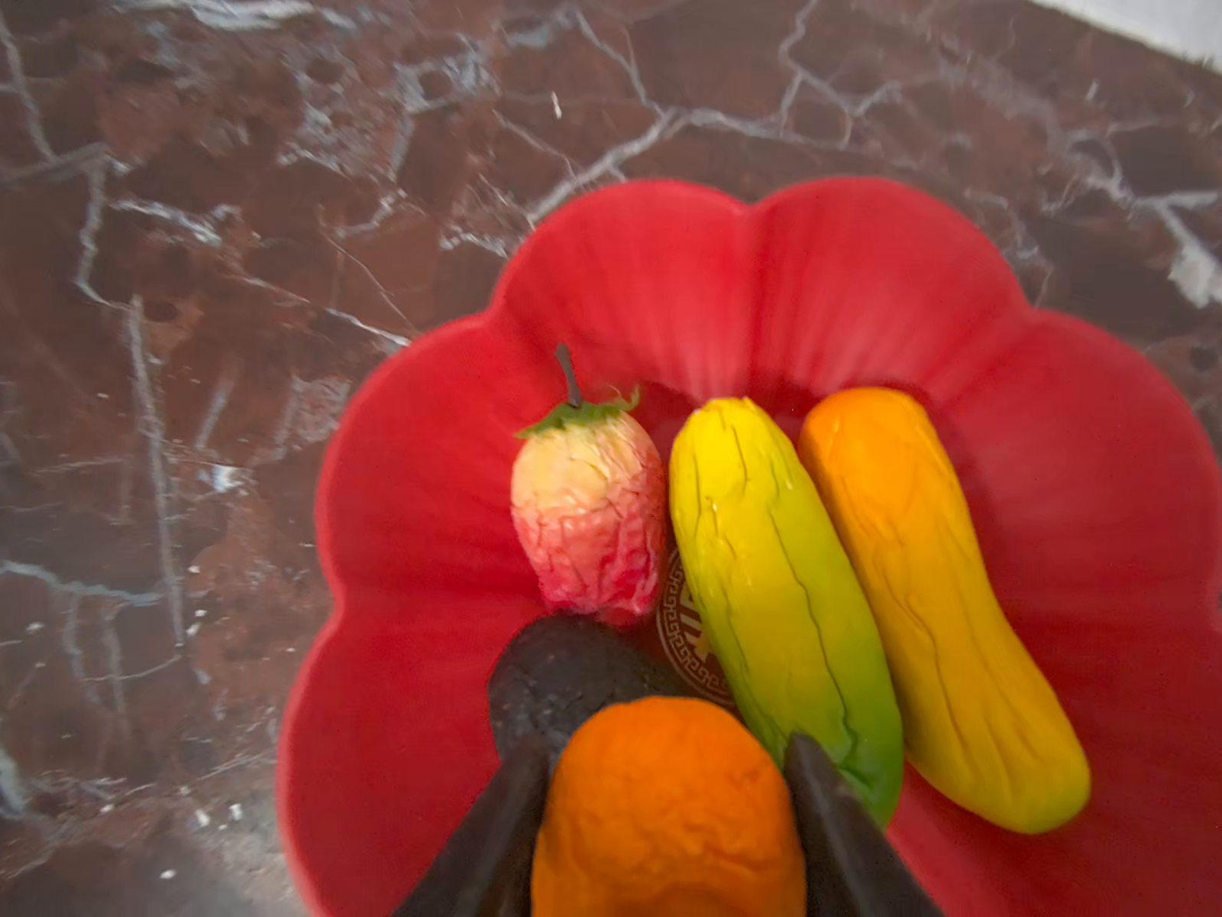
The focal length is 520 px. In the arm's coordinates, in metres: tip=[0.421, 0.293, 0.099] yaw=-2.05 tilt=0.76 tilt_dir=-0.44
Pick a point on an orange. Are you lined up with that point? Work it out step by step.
Orange: at (666, 835)
Spot straight below the gripper: (656, 754)
Gap right in the image ≈ 0.002 m
Gap up in the image ≈ -0.006 m
Image right, in the arm's axes = (cos(yaw), sin(yaw)) = (cos(-2.05), sin(-2.05)) = (-0.461, -0.887)
Image up, in the arm's axes = (-sin(yaw), cos(yaw)) = (0.887, -0.461)
Move = gap right × image right + gap up × image up = 0.002 × (-0.461, -0.887) + (-0.006) × (0.887, -0.461) = (-0.006, 0.001) m
Target = tip + move = (0.421, 0.293) + (-0.006, 0.001) = (0.415, 0.294) m
Length of the move = √((-0.006)² + 0.001²) = 0.006 m
Lined up (within 0.02 m)? 0.006 < 0.02, so yes
